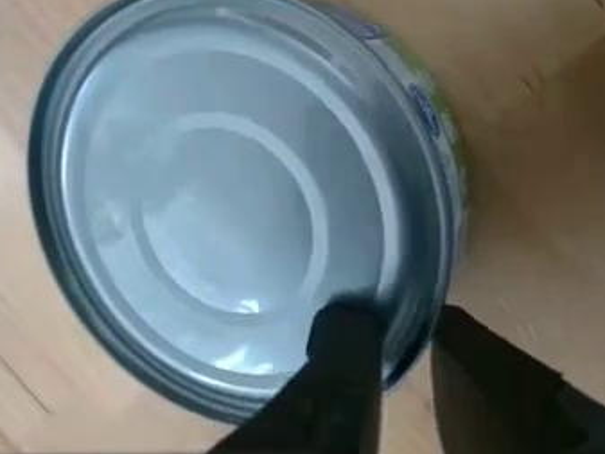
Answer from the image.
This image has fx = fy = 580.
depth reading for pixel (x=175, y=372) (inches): 4.7
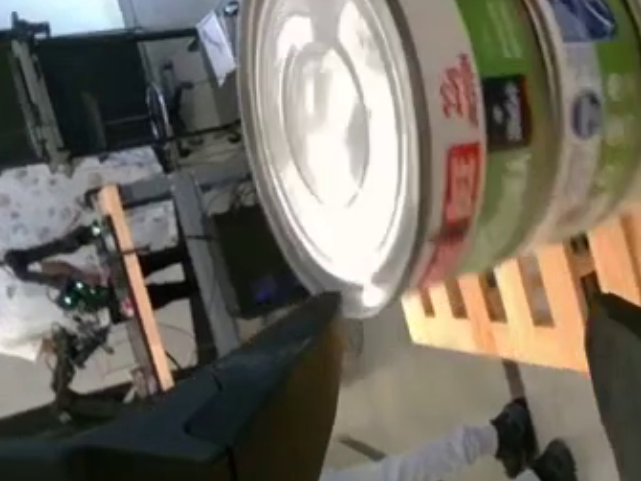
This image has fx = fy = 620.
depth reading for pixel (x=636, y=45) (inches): 4.6
